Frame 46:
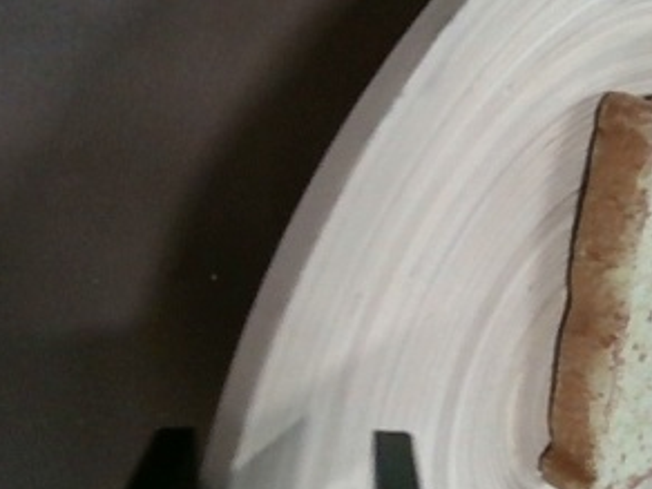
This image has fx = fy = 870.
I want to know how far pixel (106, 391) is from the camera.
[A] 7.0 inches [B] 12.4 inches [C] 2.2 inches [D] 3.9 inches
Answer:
A
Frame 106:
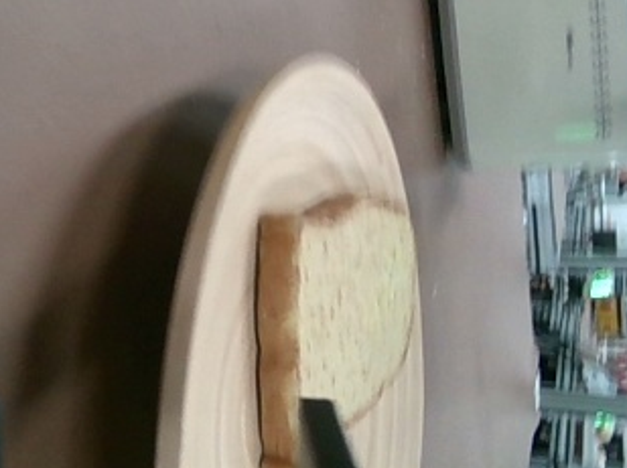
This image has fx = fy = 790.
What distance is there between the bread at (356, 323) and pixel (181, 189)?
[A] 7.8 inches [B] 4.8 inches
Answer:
B
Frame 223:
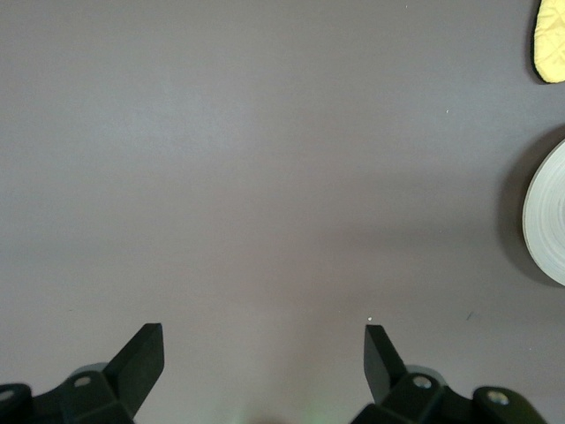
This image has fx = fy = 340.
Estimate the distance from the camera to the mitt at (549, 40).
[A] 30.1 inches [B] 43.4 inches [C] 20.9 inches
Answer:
C
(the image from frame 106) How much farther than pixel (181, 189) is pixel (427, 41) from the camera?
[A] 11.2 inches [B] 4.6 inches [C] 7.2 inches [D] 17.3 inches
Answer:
D
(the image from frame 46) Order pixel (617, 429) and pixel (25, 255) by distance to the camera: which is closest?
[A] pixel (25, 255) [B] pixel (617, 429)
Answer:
A
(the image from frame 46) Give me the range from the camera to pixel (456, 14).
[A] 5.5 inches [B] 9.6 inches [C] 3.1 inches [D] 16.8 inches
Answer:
A
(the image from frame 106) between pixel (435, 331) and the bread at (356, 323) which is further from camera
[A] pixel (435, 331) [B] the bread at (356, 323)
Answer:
A
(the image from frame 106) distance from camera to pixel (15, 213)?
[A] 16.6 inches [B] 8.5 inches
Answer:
B
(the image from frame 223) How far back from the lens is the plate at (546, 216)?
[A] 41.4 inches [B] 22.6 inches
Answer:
B
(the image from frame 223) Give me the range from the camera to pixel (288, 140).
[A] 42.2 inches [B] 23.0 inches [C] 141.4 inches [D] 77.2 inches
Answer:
B
